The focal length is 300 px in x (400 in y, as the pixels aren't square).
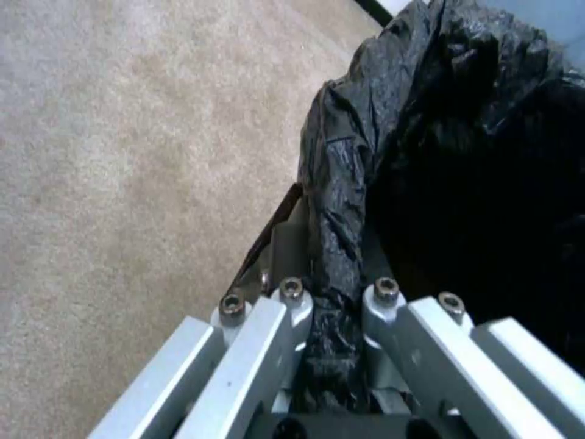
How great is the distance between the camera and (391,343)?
8.5 centimetres

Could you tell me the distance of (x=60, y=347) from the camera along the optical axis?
0.301m

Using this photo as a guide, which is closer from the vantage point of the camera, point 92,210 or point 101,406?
point 101,406

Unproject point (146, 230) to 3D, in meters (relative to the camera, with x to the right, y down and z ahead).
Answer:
(-0.196, 0.012, 0.395)

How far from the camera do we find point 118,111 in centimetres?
43.9

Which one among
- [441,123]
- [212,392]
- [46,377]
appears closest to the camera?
[212,392]

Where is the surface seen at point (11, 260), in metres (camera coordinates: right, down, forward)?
(-0.294, 0.032, 0.307)

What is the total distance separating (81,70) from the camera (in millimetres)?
431

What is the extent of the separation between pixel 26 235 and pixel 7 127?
11.1 centimetres

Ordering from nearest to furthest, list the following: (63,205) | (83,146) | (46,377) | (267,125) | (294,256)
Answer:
1. (294,256)
2. (46,377)
3. (63,205)
4. (83,146)
5. (267,125)

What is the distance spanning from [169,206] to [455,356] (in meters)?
0.423

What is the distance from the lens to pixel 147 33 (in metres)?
0.530

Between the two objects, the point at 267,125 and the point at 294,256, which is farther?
the point at 267,125

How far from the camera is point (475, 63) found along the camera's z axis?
0.506 ft

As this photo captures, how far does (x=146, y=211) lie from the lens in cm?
40.6

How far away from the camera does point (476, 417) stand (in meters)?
0.057

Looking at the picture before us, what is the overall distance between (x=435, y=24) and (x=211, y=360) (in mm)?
154

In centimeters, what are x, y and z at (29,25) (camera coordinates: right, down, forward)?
(-37.1, -20.4, 41.4)

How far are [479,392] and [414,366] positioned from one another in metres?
0.020

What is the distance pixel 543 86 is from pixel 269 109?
0.528 metres

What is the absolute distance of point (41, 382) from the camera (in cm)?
28.4
